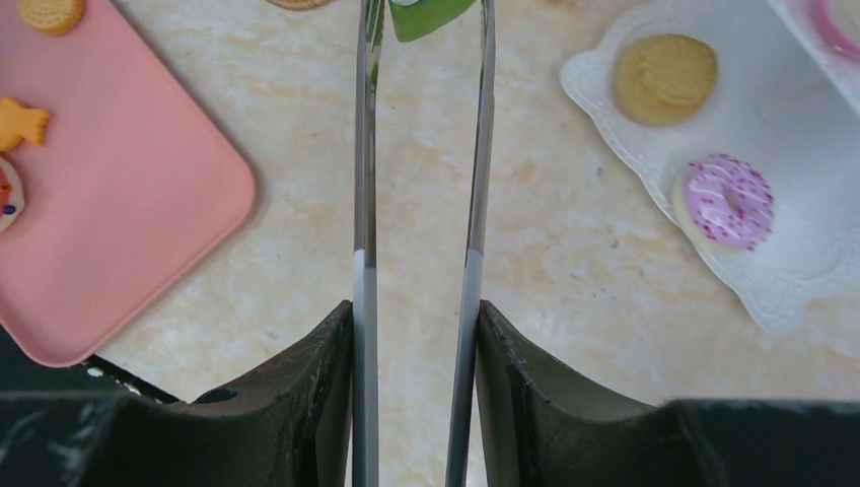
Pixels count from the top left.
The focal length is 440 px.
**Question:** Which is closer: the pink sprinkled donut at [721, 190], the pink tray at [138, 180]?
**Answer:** The pink sprinkled donut.

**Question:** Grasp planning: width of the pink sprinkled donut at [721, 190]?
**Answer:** 0.065 m.

